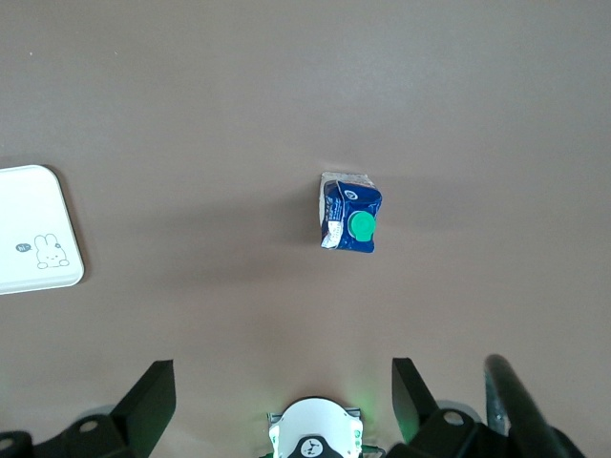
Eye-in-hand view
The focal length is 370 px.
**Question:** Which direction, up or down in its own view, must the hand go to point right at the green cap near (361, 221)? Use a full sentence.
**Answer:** Per the wrist feed, pointing the jaws at the green cap near (361, 221) needs a move up.

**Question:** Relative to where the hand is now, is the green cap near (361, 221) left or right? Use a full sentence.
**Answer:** From the hand's current position, the green cap near (361, 221) is to the right.

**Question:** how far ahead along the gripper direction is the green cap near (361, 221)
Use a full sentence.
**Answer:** The fingertips would come level with the green cap near (361, 221) after a forward move of 27 centimeters.

